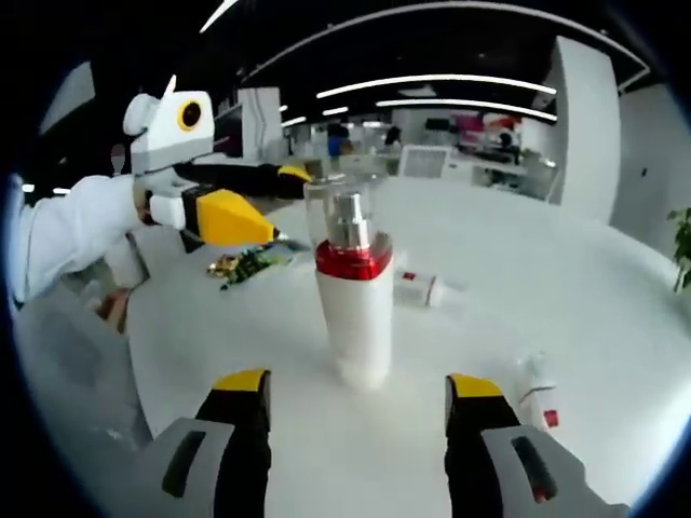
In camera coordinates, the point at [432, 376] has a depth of 183 mm.
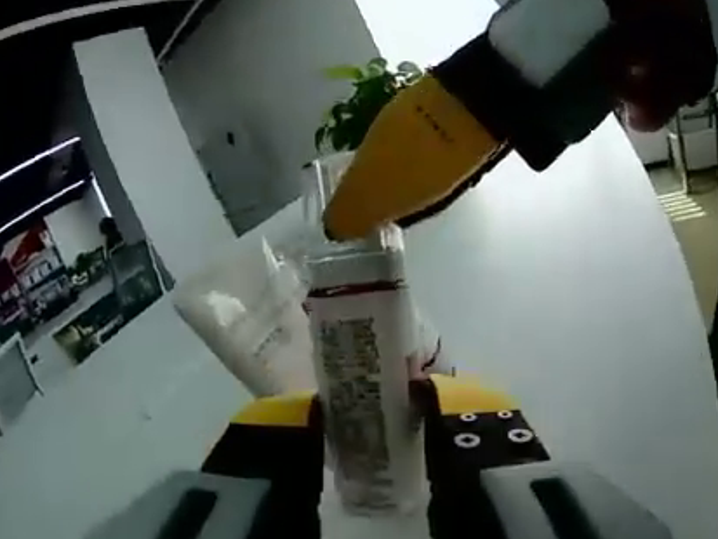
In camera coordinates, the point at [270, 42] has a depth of 2605 mm.
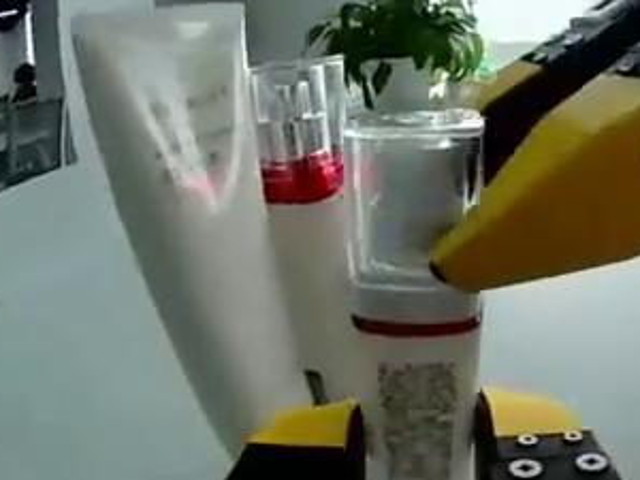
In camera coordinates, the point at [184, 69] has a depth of 113 mm.
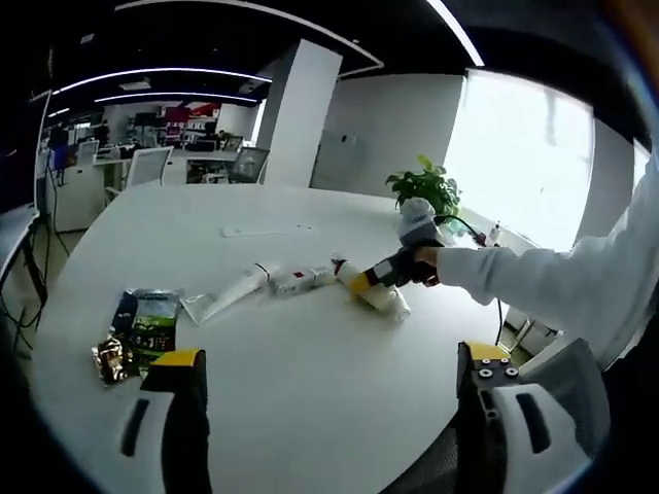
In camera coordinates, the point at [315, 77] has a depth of 2416 mm.
